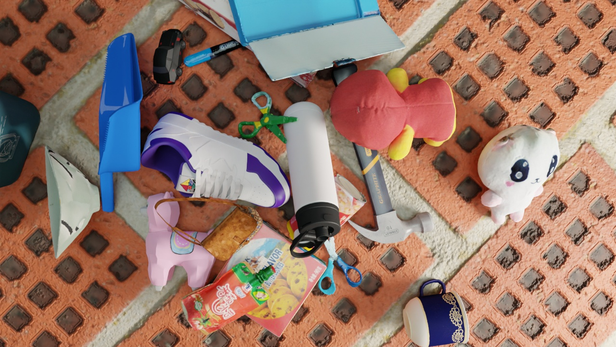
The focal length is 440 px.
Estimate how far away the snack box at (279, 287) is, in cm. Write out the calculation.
Edge pixels: (314, 256), (264, 328)
Physical size ≈ 14.7 cm
Apparent size = √((314 - 264)² + (328 - 256)²) = 88 px
Distance from the camera = focal length · physical size / apparent size = 440 · 14.7 / 88 = 73.5 cm
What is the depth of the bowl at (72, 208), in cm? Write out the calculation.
Edge pixels: (47, 147), (57, 258)
Physical size ≈ 17.2 cm
Apparent size = √((57 - 47)² + (258 - 147)²) = 111 px
Distance from the camera = focal length · physical size / apparent size = 440 · 17.2 / 111 = 68.2 cm
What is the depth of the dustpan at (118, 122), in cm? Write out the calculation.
Edge pixels: (117, 37), (113, 209)
Physical size ≈ 26.2 cm
Apparent size = √((117 - 113)² + (209 - 37)²) = 172 px
Distance from the camera = focal length · physical size / apparent size = 440 · 26.2 / 172 = 67.0 cm
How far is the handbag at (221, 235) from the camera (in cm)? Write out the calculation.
Edge pixels: (165, 197), (245, 244)
Physical size ≈ 13.4 cm
Apparent size = √((245 - 165)² + (244 - 197)²) = 93 px
Distance from the camera = focal length · physical size / apparent size = 440 · 13.4 / 93 = 63.4 cm
